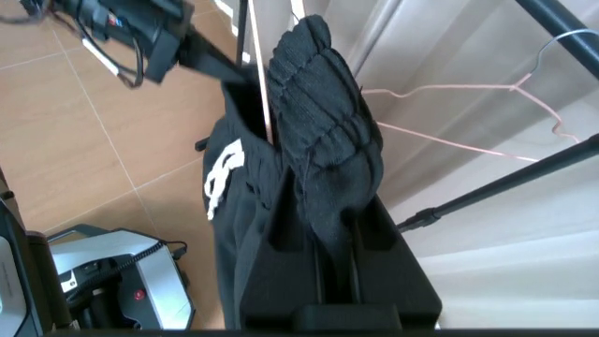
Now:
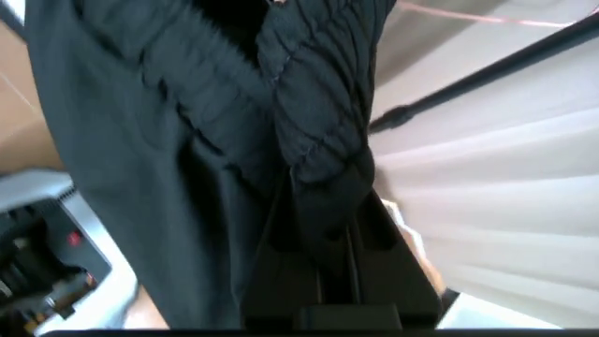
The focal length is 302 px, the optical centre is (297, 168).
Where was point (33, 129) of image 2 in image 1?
[128, 199]
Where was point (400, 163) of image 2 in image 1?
[436, 269]
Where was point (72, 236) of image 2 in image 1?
[138, 294]
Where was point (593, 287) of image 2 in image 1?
out of view
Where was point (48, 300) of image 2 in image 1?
out of view
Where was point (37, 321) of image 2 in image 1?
out of view
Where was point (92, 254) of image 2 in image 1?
[149, 312]
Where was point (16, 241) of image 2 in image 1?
[94, 291]
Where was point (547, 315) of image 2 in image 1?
out of view
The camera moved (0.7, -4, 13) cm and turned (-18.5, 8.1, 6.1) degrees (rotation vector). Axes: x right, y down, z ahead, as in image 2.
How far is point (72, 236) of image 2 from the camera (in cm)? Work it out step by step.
In image 1: (138, 294)
Lens distortion: small
Corrected for the turn = (138, 294) rotated by (18.5, -8.1, -6.1) degrees = (106, 213)
Disparity in x = 106 - 72 = 34 px
Pixels from centre = 106 - 297 = -191 px
Depth = (focal length × move right - pixels from centre × move ahead) / disparity = (302 × 0.7 - (-191) × 13) / 34 = (211.4 - (-2483)) / 34 = 2694.4 / 34 = 79.2 cm
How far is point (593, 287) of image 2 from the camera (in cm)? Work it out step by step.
In image 1: out of view, so can't triangulate
Depth by eye ≈ 80.4 cm
